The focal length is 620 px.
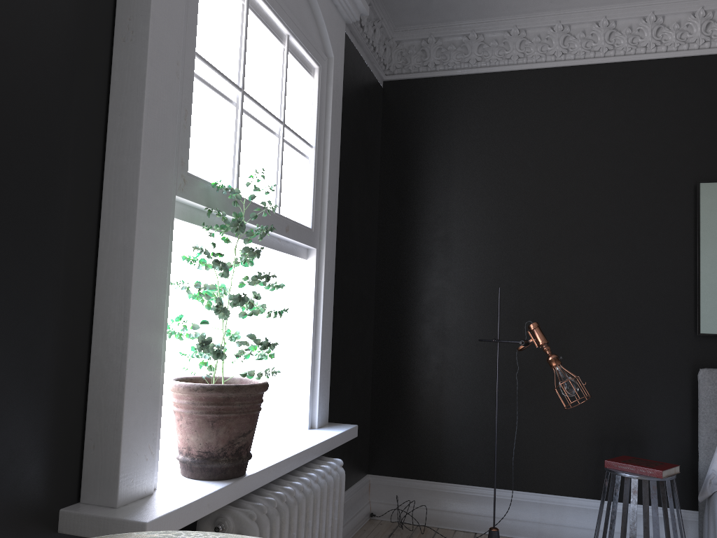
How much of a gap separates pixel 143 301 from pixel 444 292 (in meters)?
3.21

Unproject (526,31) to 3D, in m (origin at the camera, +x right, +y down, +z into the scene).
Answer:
(1.29, -1.92, 4.78)

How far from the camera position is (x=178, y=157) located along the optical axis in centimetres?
215

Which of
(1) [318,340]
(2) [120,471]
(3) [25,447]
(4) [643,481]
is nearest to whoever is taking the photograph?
(3) [25,447]

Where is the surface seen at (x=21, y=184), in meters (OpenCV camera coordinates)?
(-0.90, -0.26, 1.65)

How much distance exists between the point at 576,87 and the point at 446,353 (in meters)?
2.25

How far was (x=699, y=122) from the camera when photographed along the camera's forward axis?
442 centimetres

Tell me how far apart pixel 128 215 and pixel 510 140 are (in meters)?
3.57

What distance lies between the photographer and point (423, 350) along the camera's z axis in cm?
486

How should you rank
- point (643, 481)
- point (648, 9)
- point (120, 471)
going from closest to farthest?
point (120, 471) < point (643, 481) < point (648, 9)

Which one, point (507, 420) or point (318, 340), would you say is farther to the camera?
point (507, 420)

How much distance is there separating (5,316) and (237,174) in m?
1.20

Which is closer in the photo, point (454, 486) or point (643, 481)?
point (643, 481)

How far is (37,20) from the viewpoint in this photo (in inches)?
66.6

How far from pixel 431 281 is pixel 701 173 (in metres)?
2.06

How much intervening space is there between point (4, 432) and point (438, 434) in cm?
360

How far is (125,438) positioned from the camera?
73.2 inches

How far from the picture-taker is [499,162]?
4.81 meters

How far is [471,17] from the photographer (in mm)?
4807

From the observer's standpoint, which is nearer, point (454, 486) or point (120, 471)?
point (120, 471)

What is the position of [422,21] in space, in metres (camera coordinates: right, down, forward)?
(0.51, -2.05, 4.90)

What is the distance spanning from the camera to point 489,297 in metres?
4.75

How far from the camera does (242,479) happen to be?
2245 millimetres
